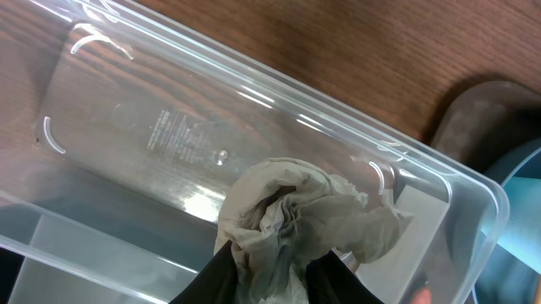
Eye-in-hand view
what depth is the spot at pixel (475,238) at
6.1 inches

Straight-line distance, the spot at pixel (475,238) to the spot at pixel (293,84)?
6.4 inches

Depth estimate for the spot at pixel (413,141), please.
9.4 inches

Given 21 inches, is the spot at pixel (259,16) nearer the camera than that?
Yes

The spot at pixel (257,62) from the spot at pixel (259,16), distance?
1.5 inches

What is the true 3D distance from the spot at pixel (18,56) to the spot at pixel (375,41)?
11.3 inches

